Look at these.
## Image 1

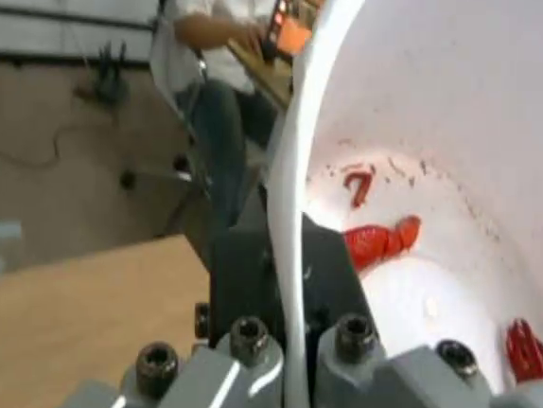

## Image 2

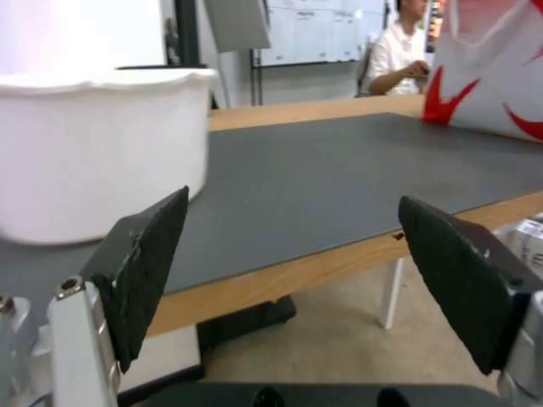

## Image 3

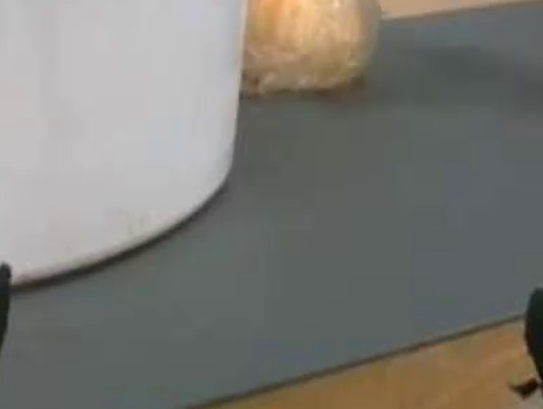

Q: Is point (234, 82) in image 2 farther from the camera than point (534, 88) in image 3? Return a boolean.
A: True
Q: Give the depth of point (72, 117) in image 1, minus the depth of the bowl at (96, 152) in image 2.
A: 229 cm
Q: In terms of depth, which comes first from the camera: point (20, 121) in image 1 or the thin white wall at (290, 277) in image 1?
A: The thin white wall at (290, 277) in image 1
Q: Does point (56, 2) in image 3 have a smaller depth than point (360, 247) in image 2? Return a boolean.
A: True
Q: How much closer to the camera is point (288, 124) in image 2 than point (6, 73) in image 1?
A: 193 cm
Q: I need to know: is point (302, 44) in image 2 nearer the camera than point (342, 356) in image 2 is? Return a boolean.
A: False
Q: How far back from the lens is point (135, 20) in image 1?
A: 302 cm
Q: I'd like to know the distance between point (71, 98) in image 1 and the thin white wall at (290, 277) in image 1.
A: 282 cm
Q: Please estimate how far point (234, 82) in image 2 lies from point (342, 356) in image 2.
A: 240 cm
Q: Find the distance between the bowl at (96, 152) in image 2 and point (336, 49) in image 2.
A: 330 cm
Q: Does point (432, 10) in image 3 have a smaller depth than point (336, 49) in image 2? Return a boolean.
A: True
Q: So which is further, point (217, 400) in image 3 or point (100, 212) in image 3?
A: Point (100, 212) in image 3
